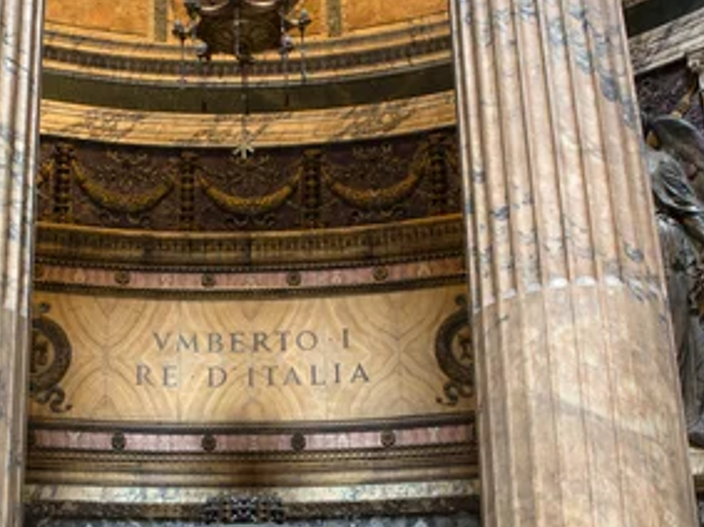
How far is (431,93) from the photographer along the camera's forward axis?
11.2 meters

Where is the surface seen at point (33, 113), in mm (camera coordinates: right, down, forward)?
(-1676, -797, 5635)

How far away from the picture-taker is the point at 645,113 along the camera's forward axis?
946 centimetres

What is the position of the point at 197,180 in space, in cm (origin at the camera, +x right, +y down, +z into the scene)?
(-158, -85, 1107)

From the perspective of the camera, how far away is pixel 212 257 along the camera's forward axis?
10.9 meters

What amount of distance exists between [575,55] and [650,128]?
4.10 metres

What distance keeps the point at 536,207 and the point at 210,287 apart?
6.06 meters

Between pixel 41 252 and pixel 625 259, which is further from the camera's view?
pixel 41 252

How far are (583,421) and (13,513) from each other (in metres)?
2.58

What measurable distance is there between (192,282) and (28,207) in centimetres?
539

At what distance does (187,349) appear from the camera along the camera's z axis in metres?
10.6

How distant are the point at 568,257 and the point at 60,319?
6.45 metres

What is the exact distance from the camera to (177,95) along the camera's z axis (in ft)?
37.2

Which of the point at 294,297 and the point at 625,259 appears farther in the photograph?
the point at 294,297

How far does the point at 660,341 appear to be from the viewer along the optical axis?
5.06 metres

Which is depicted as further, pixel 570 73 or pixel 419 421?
pixel 419 421

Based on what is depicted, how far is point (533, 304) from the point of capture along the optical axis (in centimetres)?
503

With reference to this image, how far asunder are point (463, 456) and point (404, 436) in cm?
57

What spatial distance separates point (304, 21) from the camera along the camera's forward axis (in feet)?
30.5

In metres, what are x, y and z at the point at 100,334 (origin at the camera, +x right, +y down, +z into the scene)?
(-2.45, 0.69, 10.39)

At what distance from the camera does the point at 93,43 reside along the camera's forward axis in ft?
36.5
